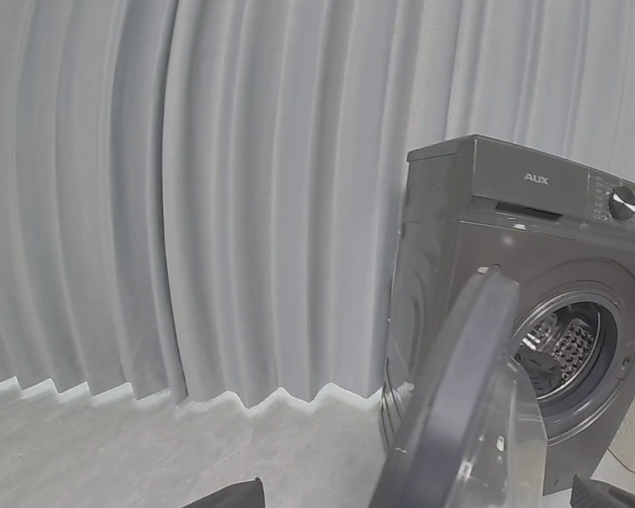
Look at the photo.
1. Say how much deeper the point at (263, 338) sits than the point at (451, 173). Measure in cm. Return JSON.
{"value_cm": 57.7}
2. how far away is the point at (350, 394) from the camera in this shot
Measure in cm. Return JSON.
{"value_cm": 110.3}
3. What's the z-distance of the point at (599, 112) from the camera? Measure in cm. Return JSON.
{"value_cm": 86.3}
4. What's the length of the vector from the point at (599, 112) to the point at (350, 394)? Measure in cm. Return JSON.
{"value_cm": 136.2}
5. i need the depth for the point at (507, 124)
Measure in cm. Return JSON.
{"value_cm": 87.8}
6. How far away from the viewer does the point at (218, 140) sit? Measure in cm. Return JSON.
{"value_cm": 92.2}
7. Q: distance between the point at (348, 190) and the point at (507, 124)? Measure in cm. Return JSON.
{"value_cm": 52.7}
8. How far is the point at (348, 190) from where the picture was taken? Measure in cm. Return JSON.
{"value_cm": 95.9}
